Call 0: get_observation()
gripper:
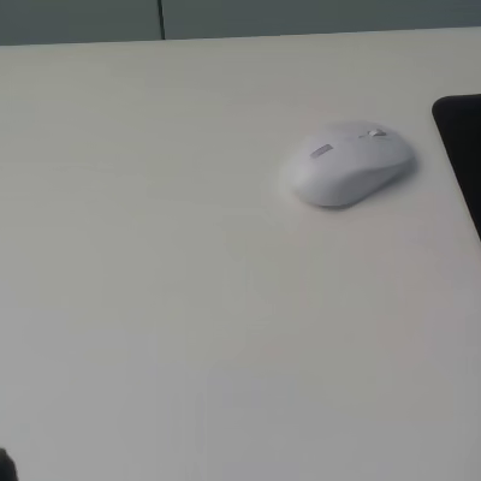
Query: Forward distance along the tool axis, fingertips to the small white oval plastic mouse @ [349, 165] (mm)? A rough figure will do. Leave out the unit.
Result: 419
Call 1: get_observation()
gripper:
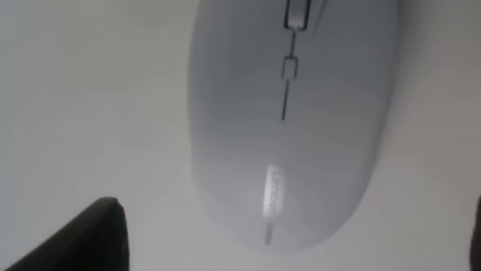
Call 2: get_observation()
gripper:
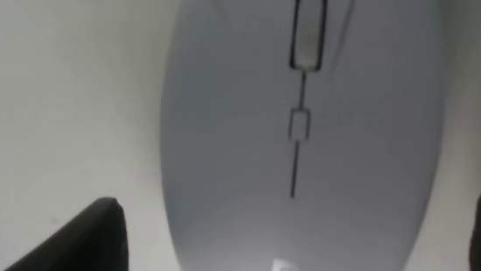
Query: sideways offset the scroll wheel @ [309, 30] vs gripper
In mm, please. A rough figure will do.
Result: 3 right
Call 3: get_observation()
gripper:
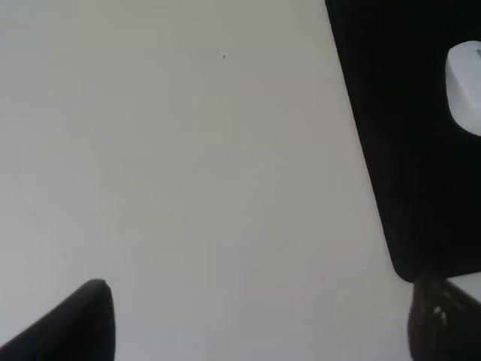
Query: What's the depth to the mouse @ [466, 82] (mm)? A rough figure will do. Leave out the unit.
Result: 411
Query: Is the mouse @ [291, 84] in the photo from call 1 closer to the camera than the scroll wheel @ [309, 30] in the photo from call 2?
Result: no
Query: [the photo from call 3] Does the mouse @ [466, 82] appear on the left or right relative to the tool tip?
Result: right
